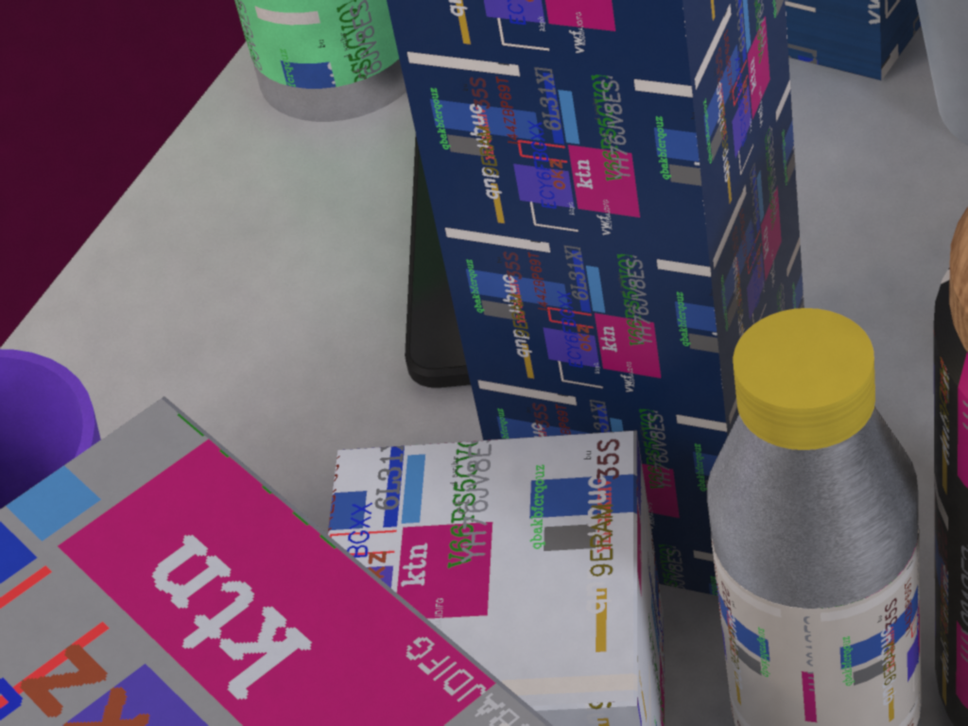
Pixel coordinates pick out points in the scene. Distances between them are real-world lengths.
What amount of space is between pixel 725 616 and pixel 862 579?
0.044 meters

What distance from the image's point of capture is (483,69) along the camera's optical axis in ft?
1.644

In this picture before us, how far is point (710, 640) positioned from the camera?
60.4cm

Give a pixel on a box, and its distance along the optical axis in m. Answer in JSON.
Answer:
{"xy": [522, 562], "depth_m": 0.534}

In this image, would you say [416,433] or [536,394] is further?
[416,433]

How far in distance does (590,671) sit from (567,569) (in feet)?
0.101

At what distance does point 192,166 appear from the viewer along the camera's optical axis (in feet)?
2.552

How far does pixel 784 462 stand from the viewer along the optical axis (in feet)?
1.585

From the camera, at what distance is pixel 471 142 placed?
0.519 m

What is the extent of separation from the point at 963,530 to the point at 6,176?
1.651 meters

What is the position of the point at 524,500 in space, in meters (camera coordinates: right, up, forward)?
(0.010, -0.034, 0.548)

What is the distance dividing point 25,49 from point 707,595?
1.690m

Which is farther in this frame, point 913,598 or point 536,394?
point 536,394

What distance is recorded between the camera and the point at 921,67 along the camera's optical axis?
2.485 feet

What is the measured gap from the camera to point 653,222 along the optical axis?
517mm

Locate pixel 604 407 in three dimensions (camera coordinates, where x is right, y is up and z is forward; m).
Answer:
(0.031, -0.012, 0.572)

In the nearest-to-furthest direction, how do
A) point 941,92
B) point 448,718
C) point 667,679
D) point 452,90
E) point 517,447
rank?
point 448,718, point 452,90, point 517,447, point 667,679, point 941,92

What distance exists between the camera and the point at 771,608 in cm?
50.7
